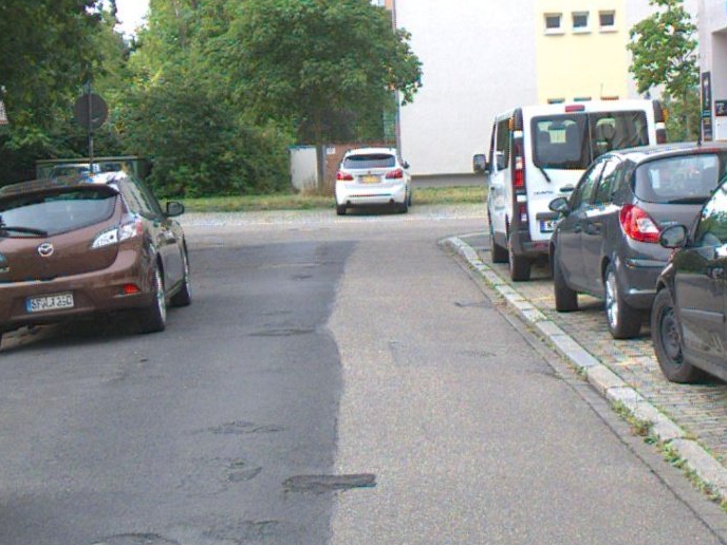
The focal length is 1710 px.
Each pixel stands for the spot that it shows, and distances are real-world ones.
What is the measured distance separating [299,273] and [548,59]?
36.4m

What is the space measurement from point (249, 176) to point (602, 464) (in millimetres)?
48032

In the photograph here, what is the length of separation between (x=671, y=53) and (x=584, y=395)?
122ft

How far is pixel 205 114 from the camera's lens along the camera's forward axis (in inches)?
2174

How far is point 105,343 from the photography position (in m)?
14.8

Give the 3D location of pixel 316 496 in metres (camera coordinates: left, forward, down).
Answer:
(0.21, 7.72, 0.95)

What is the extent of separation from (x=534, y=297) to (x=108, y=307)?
16.4ft

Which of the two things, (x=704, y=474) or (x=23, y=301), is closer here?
(x=704, y=474)

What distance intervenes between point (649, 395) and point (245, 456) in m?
2.90

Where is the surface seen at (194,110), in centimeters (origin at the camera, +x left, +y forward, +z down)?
(552, 5570, -505)

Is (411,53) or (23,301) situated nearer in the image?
(23,301)

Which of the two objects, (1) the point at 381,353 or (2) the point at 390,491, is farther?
(1) the point at 381,353

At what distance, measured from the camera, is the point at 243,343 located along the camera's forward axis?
1391cm

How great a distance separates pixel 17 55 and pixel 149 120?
96.2ft

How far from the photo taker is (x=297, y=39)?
46139mm

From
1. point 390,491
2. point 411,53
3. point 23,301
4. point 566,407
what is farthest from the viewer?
point 411,53

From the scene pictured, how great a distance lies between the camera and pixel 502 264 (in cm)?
2283

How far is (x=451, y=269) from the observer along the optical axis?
72.3 feet

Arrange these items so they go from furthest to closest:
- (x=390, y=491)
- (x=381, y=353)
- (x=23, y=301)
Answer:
(x=23, y=301)
(x=381, y=353)
(x=390, y=491)

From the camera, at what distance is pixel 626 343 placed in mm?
13522

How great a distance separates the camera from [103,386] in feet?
39.2

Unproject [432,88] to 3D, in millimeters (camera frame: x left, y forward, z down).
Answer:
(-2353, 57731, -5980)

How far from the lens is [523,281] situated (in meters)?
20.1
